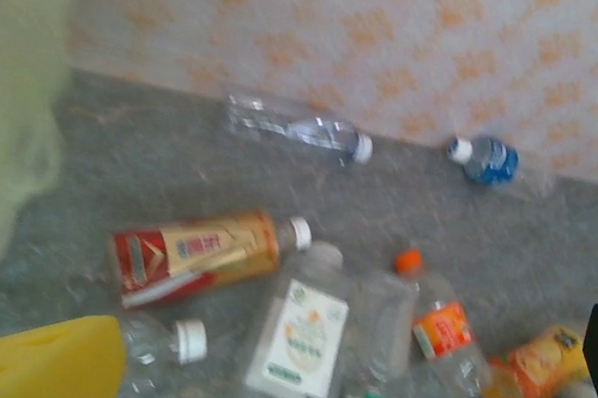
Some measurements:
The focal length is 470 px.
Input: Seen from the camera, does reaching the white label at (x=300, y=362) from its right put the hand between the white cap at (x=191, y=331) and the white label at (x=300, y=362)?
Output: No.
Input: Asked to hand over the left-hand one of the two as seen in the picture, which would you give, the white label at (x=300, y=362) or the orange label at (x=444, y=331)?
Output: The white label.
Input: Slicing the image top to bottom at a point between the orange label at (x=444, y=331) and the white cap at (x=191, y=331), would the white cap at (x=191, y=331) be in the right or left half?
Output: Left.
